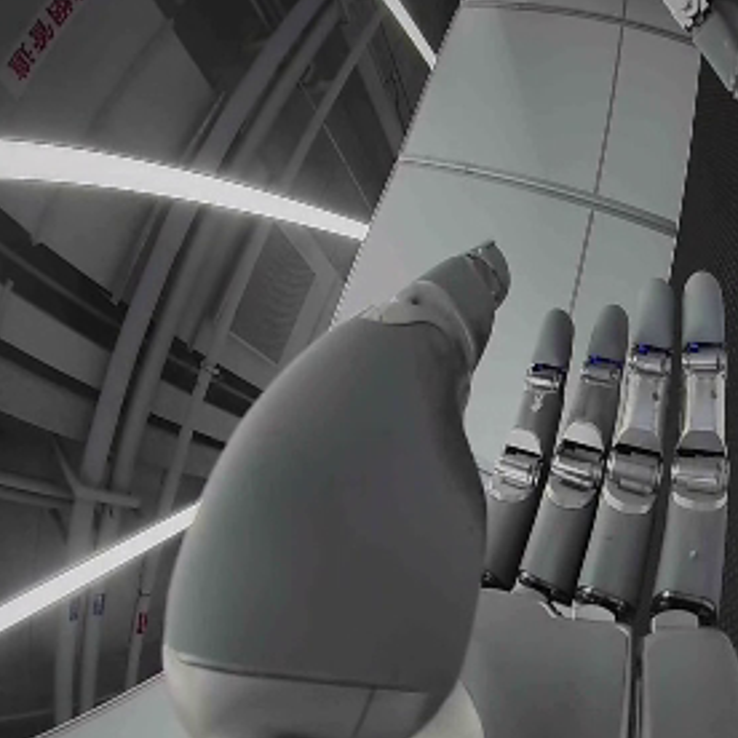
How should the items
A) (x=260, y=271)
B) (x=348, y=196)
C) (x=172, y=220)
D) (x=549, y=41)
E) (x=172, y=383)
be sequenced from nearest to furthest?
(x=549, y=41) < (x=172, y=220) < (x=172, y=383) < (x=260, y=271) < (x=348, y=196)

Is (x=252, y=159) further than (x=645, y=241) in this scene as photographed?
Yes

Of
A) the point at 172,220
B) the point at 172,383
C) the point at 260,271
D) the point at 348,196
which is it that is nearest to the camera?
the point at 172,220

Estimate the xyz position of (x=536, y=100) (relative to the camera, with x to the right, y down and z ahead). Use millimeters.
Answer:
(638, -888, 1222)

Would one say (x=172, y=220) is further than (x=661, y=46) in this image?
Yes

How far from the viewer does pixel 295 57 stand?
7.566 ft

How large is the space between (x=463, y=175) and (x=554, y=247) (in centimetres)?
45.2

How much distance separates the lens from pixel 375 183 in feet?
11.975

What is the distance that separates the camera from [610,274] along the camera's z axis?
3.193ft

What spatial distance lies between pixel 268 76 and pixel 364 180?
1517 millimetres

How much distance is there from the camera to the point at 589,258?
1020mm

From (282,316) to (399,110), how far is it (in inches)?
82.21

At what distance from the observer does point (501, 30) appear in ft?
4.558

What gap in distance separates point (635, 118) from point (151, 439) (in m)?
2.979

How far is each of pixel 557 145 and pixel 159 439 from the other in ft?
8.710

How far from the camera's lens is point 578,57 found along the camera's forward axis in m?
1.152

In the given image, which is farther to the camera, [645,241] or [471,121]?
[471,121]

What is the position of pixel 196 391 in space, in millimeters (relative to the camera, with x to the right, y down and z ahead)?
(-1145, 112, 2312)

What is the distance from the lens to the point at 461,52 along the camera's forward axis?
4.852 ft

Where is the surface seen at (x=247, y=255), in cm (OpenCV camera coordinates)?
(-82.1, -60.0, 236.2)

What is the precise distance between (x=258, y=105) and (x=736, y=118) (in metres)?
2.698

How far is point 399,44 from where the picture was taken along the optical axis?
3156 millimetres

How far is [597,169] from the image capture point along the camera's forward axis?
1.046 m
